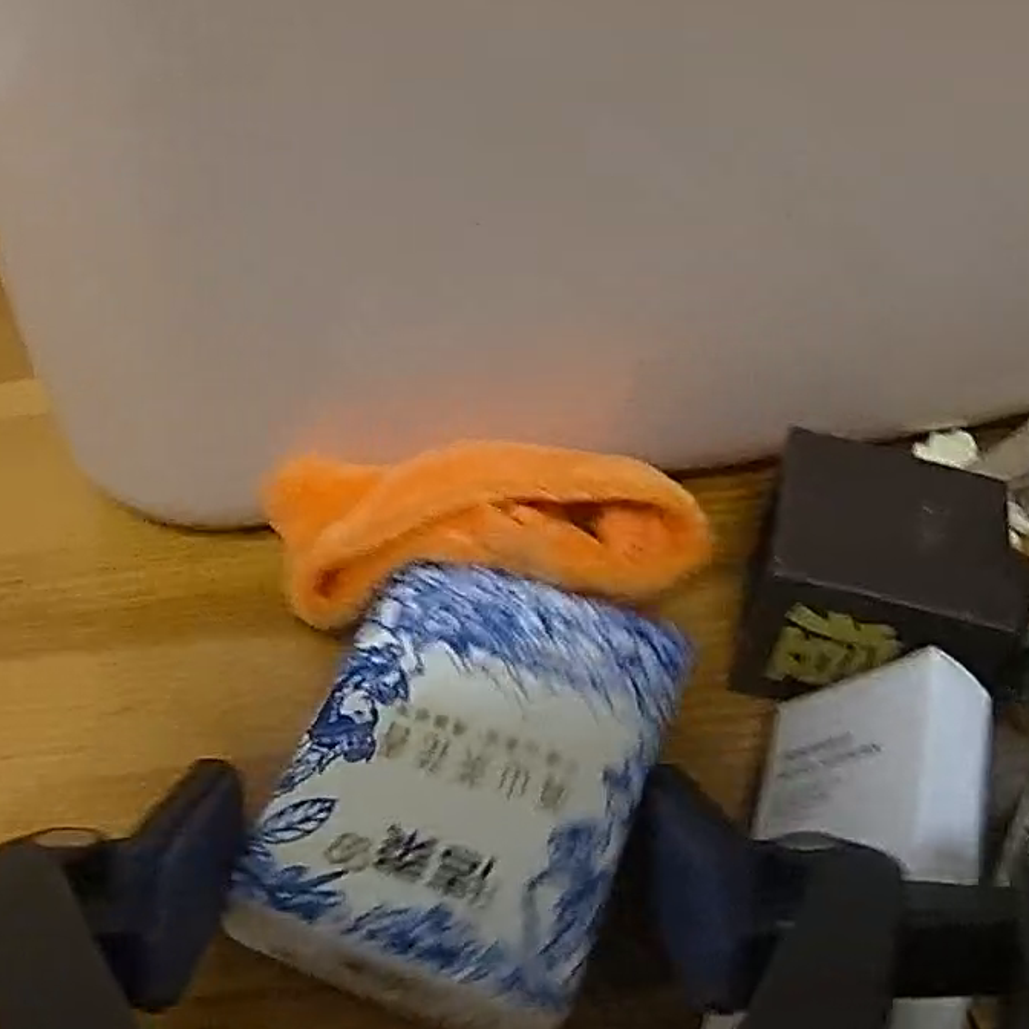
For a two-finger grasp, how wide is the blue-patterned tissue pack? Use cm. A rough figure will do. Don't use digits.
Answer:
four centimetres
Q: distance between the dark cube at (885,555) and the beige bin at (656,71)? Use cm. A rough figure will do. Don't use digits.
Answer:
eight centimetres
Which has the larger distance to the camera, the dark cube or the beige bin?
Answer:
the dark cube
